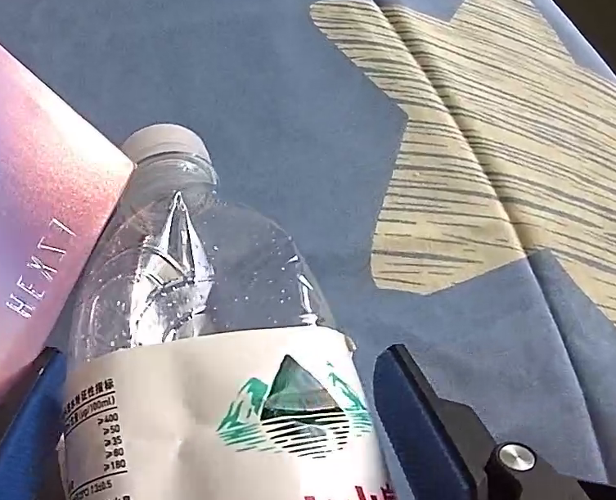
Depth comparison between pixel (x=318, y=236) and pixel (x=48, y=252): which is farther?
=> pixel (x=318, y=236)
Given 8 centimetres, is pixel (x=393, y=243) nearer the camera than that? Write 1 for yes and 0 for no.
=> 0
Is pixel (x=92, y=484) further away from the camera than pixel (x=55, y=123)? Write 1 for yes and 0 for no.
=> 0
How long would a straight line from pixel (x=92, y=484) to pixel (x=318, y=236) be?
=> 11.5 centimetres
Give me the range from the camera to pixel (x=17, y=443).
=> 7.4 centimetres
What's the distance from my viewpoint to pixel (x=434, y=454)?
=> 8.6 centimetres
